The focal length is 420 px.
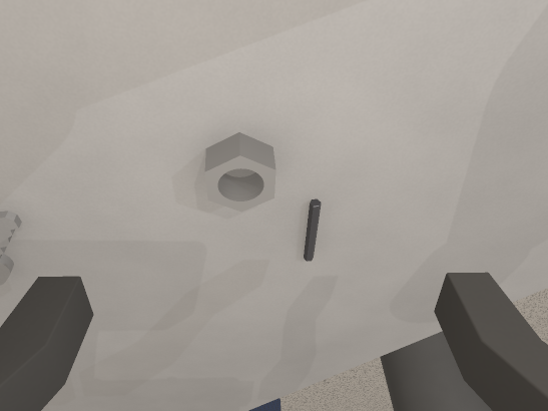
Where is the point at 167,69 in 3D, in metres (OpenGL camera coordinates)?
(-0.026, 0.033, -0.101)

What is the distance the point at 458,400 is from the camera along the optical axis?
1.152 feet

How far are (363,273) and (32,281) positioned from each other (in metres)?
0.131

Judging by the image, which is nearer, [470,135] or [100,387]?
[470,135]

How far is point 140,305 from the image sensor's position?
0.591ft

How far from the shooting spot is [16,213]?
133mm

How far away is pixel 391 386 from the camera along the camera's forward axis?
0.397 metres

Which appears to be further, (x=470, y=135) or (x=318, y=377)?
(x=318, y=377)

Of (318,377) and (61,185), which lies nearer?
(61,185)

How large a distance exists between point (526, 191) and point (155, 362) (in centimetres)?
18.9

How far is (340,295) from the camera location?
186mm

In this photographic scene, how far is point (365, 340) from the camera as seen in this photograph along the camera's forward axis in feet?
0.730

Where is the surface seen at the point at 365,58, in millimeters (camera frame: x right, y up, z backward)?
(22, 36, -103)

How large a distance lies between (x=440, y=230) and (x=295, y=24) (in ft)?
0.321

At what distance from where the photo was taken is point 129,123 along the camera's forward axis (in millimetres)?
111

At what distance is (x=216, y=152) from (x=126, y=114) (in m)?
0.026

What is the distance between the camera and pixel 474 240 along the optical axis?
16.3 centimetres

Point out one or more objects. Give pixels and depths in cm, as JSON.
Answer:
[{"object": "nut", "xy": [239, 187], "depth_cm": 12.6}]
